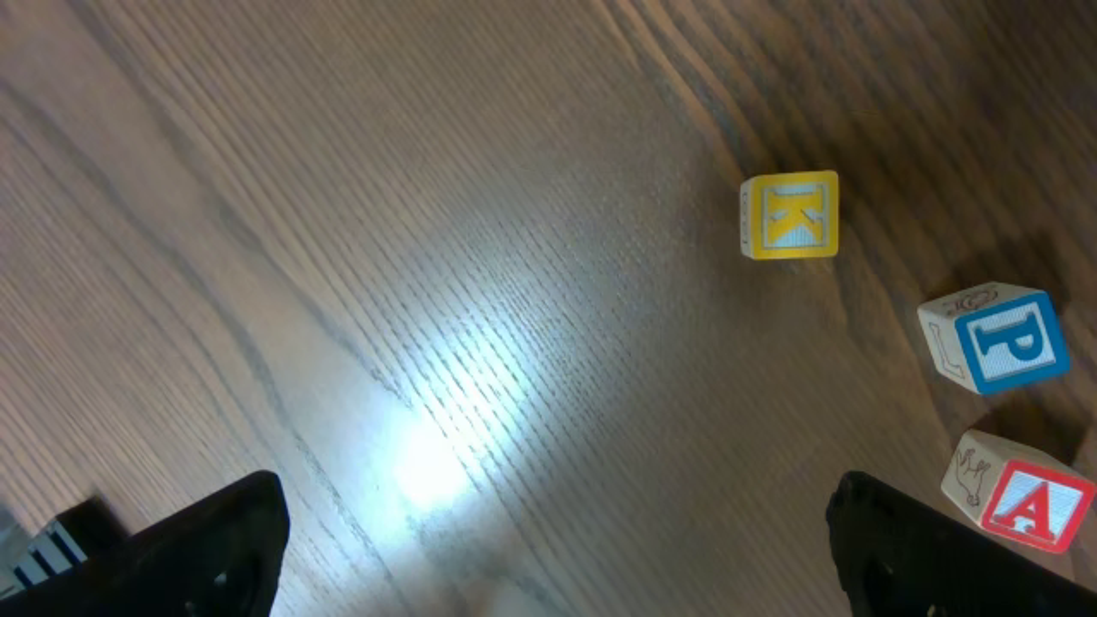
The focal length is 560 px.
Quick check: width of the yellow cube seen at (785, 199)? 1.3 inches.
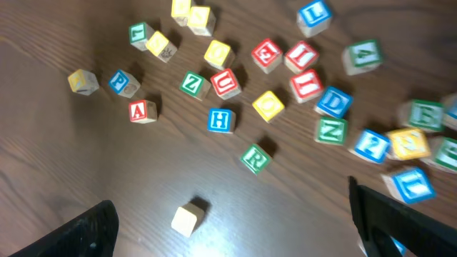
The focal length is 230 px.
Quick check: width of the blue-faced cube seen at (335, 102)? 1.2 inches.
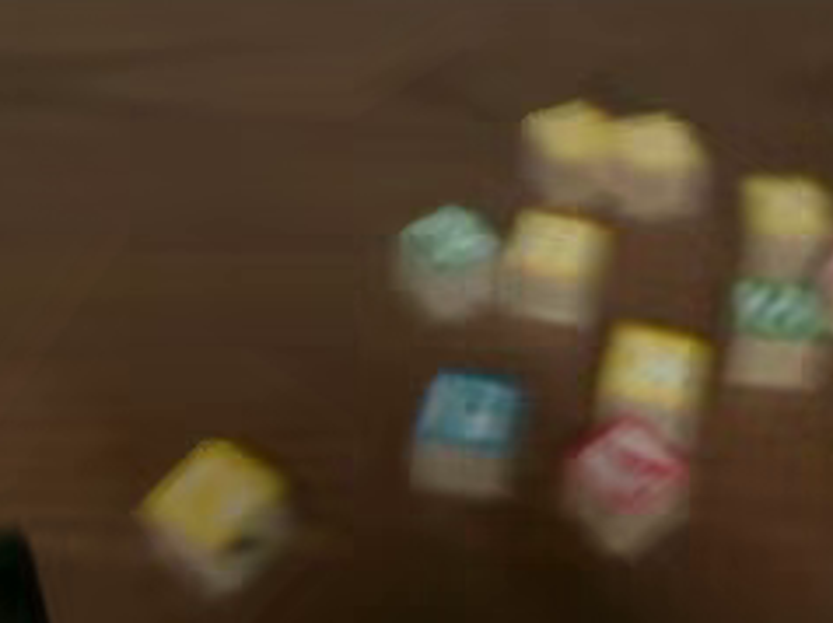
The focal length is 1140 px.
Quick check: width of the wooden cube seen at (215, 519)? 1.6 inches.
